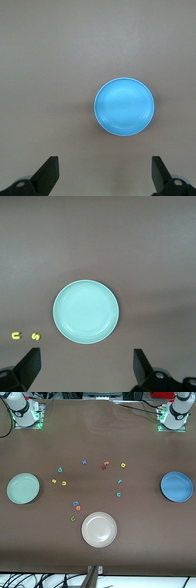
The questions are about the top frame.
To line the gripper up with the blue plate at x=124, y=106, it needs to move 4.1 centimetres to the right.
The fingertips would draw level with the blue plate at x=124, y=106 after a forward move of 37.5 centimetres.
